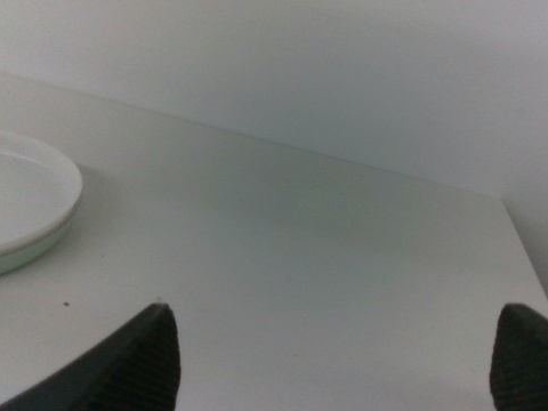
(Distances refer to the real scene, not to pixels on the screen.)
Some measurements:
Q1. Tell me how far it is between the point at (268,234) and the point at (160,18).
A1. ~11.9 in.

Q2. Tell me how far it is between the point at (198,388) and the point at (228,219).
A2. ~7.2 in.

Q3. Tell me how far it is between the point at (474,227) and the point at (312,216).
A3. ~7.4 in.

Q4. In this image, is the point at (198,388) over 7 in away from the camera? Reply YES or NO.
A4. YES.

